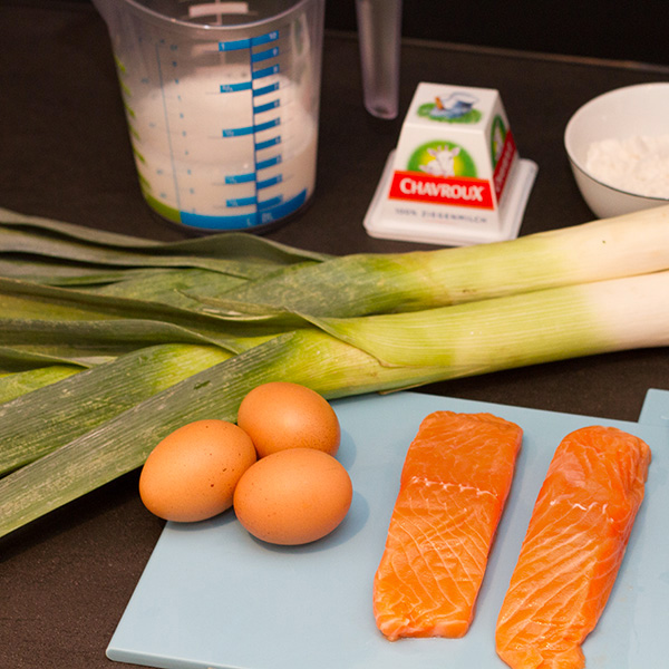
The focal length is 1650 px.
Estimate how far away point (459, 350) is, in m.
0.857
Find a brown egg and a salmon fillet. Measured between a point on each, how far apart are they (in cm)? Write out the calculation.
Brown egg: at (293, 496), depth ≈ 74.3 cm
Salmon fillet: at (444, 523), depth ≈ 76.2 cm
Difference in the image plane ≈ 6.9 cm
Depth difference = 76.2 − 74.3 = 1.9 cm
Straight-line distance = √(difference in the image plane² + depth difference²) = √(6.9² + 1.9²) = 7.2 cm
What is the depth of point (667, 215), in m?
0.884
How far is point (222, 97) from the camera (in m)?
0.898
